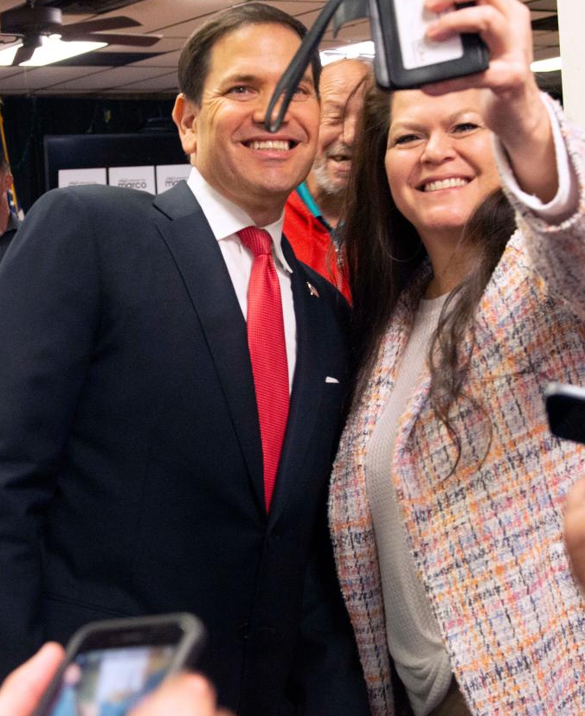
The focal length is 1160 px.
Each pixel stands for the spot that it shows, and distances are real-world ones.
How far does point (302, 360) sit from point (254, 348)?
84 mm

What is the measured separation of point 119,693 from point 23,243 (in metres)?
1.10

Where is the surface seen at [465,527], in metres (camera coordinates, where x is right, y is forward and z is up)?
(0.22, 1.48, -0.22)

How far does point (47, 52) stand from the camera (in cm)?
901

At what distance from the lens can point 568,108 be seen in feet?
6.96

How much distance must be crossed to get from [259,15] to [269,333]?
50cm

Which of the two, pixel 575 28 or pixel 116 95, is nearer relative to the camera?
pixel 575 28

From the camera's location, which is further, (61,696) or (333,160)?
(333,160)

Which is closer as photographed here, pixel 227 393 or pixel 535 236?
pixel 535 236

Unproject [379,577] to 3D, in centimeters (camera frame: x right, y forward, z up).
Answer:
(13, 167, -32)

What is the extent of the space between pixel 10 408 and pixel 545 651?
2.47 ft

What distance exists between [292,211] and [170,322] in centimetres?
123

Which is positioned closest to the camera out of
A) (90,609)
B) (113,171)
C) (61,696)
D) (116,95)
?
(61,696)

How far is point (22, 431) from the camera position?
5.03 ft

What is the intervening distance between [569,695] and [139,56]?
864 cm

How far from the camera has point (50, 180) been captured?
755 cm

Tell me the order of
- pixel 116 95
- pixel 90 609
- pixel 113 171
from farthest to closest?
pixel 116 95, pixel 113 171, pixel 90 609

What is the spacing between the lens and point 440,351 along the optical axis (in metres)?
1.56

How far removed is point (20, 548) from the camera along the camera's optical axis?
1.55m

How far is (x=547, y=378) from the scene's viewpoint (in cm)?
144

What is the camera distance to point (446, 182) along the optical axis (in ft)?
5.53

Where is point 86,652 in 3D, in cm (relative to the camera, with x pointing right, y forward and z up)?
(-11, 63, -16)

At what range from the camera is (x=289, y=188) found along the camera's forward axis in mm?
1760
